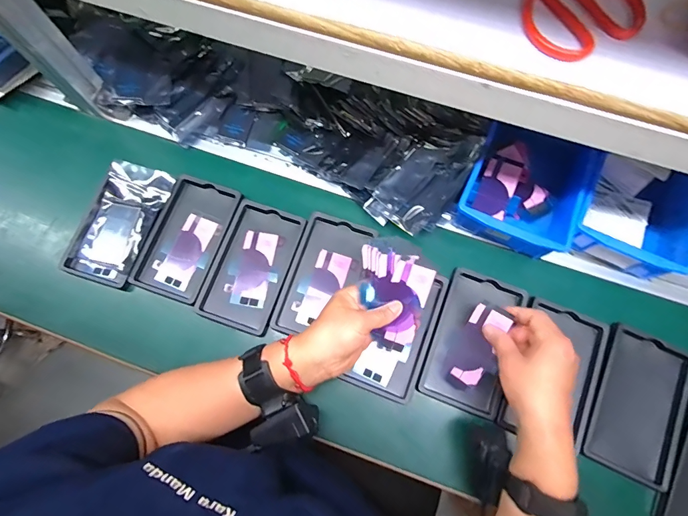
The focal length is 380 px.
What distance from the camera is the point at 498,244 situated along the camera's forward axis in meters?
0.50

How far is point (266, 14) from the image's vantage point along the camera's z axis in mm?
326

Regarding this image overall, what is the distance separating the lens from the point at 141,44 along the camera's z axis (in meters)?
0.54

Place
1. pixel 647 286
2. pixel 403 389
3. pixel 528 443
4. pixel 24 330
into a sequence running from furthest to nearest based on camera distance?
pixel 24 330, pixel 647 286, pixel 403 389, pixel 528 443

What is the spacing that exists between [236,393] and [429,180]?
1.086 ft

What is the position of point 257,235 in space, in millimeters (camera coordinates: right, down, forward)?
(-115, -30, 503)

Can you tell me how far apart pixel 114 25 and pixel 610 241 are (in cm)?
74.0

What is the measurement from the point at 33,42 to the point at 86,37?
0.14m

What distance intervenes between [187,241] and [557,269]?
1.660 feet

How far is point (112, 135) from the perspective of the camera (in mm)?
566

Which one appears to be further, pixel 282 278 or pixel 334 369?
pixel 282 278

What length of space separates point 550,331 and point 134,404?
0.42m

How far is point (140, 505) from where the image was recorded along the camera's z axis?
236 mm

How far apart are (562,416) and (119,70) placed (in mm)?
687

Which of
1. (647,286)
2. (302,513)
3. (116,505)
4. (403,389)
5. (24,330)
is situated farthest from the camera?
(24,330)

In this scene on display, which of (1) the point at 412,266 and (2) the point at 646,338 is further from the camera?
(2) the point at 646,338

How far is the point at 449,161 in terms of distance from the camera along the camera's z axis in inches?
18.41

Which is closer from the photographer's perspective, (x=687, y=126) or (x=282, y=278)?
(x=687, y=126)

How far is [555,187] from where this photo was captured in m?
0.51

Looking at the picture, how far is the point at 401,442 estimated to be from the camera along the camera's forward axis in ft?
1.48

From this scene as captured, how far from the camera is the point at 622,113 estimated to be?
0.979ft

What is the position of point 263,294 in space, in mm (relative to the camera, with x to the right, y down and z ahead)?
(-102, 47, 479)

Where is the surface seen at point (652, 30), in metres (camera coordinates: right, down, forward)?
(0.249, -0.183, 0.305)
